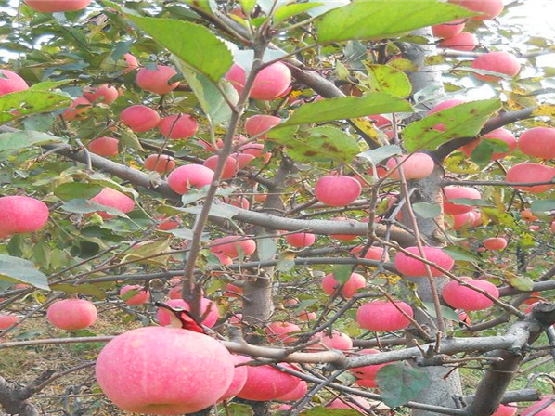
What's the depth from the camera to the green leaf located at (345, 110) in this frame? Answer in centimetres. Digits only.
56.5
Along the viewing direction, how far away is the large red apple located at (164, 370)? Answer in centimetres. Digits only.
60.7
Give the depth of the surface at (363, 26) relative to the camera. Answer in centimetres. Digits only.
52.1
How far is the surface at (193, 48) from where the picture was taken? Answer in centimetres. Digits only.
51.7
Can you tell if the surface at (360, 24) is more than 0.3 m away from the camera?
yes
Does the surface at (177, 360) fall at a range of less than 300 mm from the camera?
no
